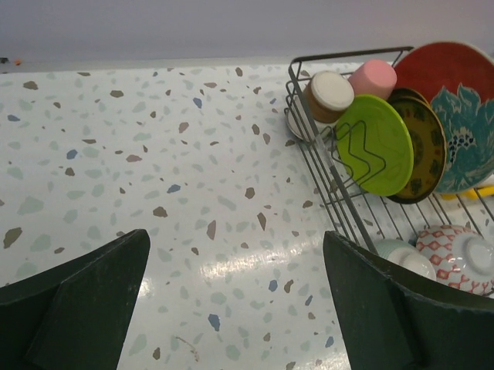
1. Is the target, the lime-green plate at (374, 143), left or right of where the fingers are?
right
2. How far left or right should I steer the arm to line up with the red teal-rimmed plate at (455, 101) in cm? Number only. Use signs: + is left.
-28.8
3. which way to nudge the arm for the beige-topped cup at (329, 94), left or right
right
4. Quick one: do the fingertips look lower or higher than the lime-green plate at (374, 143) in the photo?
lower
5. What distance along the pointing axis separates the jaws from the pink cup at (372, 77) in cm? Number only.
31.3
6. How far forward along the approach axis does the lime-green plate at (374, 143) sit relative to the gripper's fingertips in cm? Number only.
25.2
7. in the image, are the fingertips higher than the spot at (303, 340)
yes
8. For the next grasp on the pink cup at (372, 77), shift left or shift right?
right
